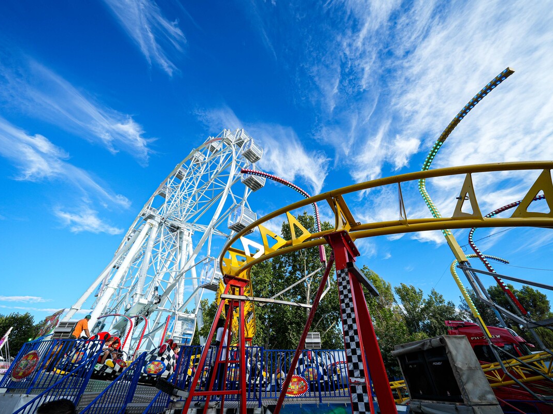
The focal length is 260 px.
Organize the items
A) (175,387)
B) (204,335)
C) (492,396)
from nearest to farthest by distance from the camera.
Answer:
(492,396) < (175,387) < (204,335)

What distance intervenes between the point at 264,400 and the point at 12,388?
217 inches

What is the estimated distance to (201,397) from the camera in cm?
670

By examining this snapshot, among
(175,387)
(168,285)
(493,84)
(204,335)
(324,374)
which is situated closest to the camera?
(175,387)

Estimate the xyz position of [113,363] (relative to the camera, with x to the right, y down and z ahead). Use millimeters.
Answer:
(-4886, 4702, 7936)

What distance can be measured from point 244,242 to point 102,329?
2005 centimetres

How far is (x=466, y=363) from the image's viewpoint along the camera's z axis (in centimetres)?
429

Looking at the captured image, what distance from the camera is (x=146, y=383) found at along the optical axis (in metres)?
7.88

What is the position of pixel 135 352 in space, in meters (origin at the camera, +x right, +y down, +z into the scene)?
(-7.59, 7.84, 14.21)

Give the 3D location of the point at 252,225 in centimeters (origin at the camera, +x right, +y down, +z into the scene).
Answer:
(-51, 41, 571)

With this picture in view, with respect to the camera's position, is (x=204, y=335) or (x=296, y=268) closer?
(x=296, y=268)

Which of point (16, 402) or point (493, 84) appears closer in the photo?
point (16, 402)

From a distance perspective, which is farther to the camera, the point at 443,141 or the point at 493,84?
the point at 443,141

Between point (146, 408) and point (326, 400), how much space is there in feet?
14.5

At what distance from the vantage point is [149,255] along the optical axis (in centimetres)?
2140

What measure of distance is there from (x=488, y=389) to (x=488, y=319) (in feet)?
129

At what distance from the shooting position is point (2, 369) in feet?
26.7

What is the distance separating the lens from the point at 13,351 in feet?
104

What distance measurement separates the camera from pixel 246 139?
2575cm

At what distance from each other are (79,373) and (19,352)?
2.10m

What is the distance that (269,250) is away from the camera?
5912mm

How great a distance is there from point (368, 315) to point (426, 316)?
3549cm

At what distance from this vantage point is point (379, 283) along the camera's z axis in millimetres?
31660
